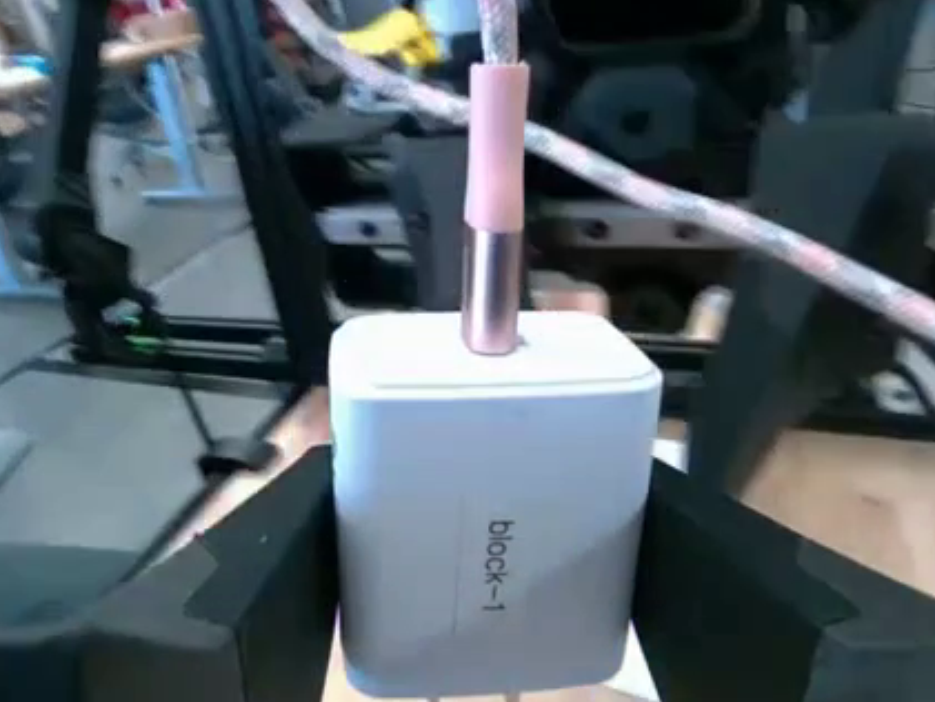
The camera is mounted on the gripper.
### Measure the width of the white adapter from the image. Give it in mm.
37

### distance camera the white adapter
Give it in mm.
83

